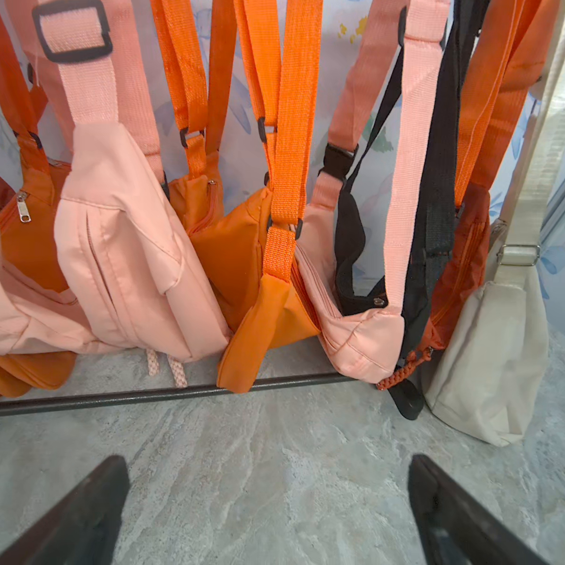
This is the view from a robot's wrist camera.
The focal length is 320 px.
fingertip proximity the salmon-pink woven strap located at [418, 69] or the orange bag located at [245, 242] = orange bag
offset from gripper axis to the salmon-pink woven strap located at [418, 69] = right by 102 mm; up by 115 mm
